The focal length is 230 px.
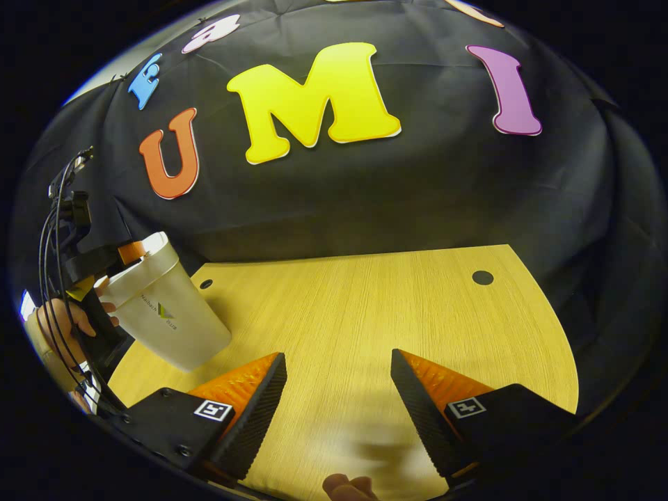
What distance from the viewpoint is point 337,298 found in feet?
1.668

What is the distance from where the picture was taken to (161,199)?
0.615 meters

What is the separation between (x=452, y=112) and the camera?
32.0cm

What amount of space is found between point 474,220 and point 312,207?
0.418m

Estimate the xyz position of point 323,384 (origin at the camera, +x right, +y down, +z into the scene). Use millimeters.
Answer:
(-19, 260, 318)

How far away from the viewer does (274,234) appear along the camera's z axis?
2.055 ft

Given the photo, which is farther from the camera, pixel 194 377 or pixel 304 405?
pixel 194 377

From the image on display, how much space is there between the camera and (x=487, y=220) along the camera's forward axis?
0.475 m

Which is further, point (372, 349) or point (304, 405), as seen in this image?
point (372, 349)

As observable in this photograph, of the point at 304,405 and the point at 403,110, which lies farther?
the point at 403,110

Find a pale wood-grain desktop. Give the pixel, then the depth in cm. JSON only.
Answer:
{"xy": [379, 321], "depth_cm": 42.4}

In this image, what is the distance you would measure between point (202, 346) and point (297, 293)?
0.923 ft

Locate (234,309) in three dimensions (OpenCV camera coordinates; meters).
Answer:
(-0.272, 0.180, 0.541)

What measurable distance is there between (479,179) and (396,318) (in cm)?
39.8

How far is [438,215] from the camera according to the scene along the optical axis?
1.637ft

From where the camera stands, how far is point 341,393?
29.6 cm

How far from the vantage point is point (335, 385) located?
12.30 inches

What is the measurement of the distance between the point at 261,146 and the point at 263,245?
34.0 cm
